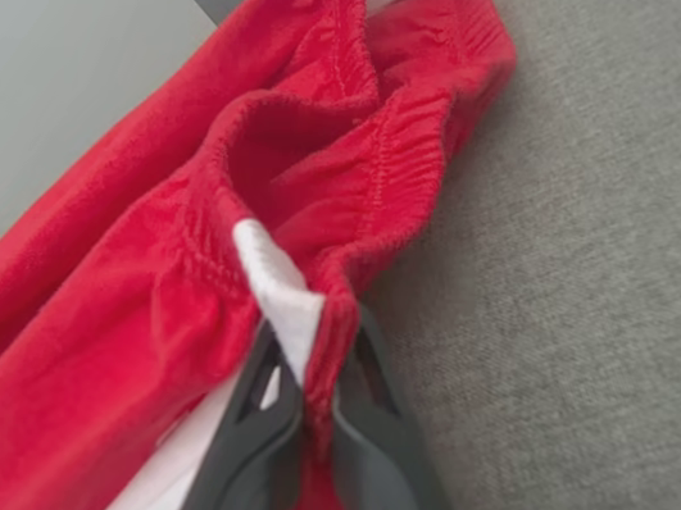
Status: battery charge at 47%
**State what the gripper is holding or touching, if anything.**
The gripper is pinching the edge of a piece of red and white fabric.

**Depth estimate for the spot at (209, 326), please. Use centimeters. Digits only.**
13.7

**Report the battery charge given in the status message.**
The battery charge is 47%.

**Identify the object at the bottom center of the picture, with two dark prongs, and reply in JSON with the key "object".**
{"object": "gripper"}

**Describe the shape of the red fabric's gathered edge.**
It is wavy and curved, with ruffled folds.

